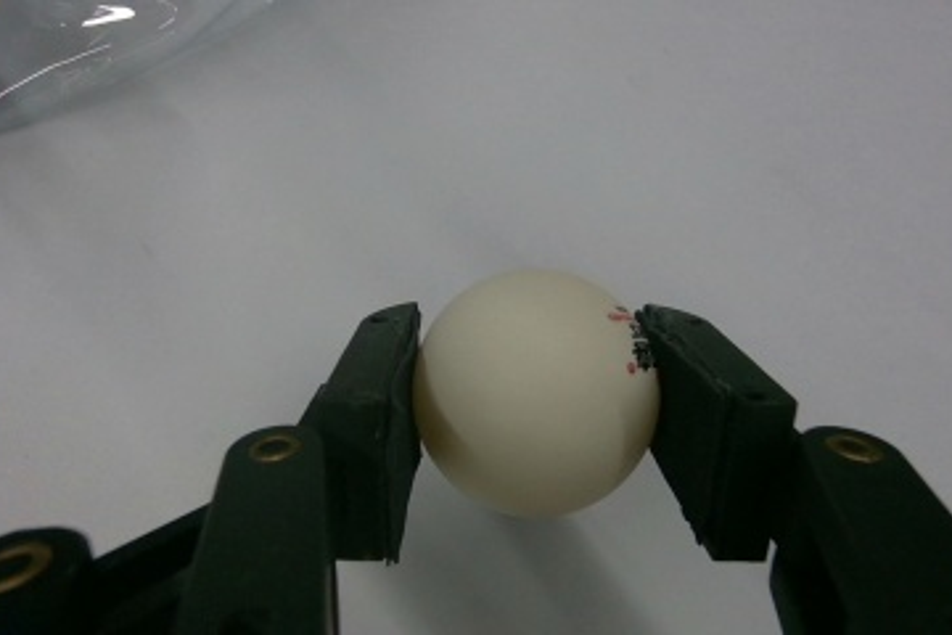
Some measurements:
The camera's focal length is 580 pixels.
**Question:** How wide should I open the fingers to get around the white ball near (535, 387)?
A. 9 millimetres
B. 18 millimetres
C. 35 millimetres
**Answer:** C.

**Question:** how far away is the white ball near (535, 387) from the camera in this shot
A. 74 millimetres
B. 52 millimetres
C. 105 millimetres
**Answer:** A.

